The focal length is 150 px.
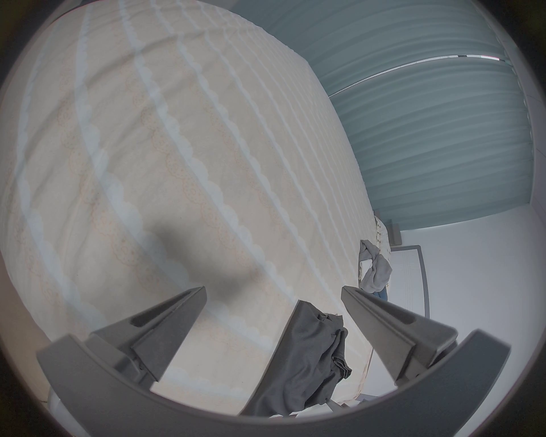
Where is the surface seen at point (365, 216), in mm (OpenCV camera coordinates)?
(594, -11, 839)

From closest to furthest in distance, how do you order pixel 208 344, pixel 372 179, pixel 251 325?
pixel 208 344 → pixel 251 325 → pixel 372 179

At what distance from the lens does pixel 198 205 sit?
0.131 metres

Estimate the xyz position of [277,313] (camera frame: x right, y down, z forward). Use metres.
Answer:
(0.007, 0.130, 0.181)

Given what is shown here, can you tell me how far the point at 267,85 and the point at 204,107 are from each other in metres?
0.204

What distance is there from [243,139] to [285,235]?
0.150 m

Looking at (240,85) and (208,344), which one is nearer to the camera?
(208,344)

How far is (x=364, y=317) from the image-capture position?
2.40 inches

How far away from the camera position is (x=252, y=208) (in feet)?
0.593

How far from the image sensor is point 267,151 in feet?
0.717

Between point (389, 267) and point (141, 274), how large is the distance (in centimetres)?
76.7

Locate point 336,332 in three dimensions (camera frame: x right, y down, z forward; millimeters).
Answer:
(154, 272, 281)

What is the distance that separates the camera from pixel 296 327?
7.41 inches

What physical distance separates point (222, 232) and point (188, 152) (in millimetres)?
88

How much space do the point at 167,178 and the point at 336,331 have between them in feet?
1.403

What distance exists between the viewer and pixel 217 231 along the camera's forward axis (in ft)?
0.466

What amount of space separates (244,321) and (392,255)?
5.774ft

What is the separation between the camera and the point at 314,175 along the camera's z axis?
33.0 cm

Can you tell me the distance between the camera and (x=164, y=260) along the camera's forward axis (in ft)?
0.331

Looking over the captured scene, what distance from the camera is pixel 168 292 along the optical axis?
97 millimetres

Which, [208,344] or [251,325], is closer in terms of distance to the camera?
[208,344]

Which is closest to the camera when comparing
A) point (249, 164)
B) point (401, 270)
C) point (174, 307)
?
point (174, 307)

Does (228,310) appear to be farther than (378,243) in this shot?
No
